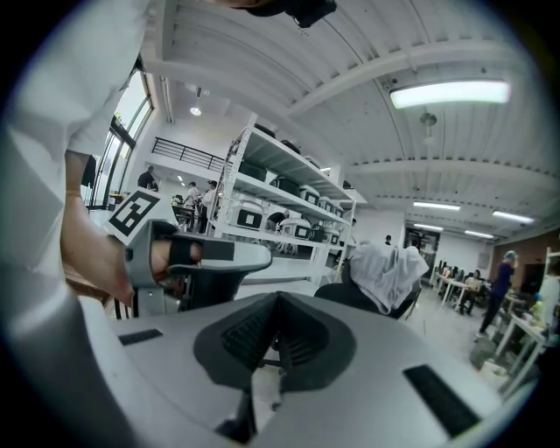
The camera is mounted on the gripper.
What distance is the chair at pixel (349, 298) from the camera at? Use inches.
Approximately 13.7in.
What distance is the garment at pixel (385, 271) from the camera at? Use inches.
Approximately 12.8in.
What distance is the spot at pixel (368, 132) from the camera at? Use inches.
Approximately 65.0in.
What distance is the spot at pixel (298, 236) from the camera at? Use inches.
Approximately 63.2in.
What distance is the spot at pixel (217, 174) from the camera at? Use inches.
Approximately 235.9in.
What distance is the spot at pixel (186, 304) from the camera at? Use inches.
Approximately 5.3in.
